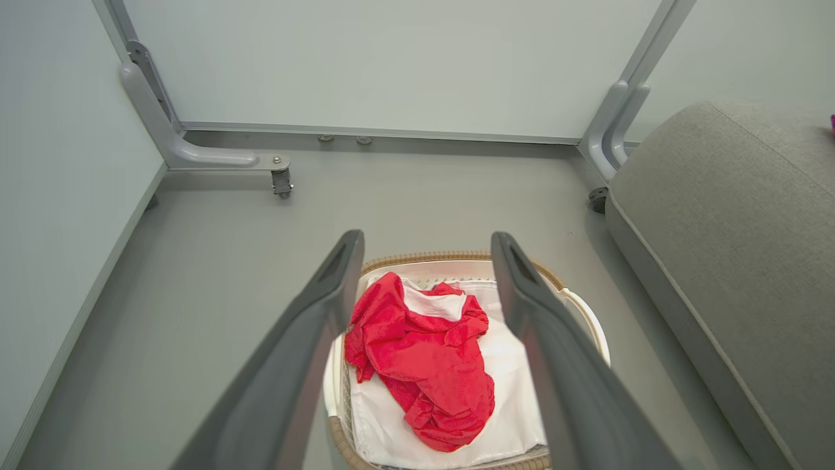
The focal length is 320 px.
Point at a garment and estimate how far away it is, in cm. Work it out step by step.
Position in the image: (413, 346)
Edges: (365, 292), (492, 410)
Size in the image = √((492 − 365)² + (410 − 292)²) = 173 px
Actual size ≈ 20.5 cm
Depth = focal length × actual size / size in the image = 320 × 20.5 / 173 = 37.9 cm
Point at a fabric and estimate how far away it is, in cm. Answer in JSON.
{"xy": [720, 204], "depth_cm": 42.5}
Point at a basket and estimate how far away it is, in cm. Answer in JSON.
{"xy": [445, 266], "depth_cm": 43.3}
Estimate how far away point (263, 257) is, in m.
0.552
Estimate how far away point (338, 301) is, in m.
0.082
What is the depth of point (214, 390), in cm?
41.0
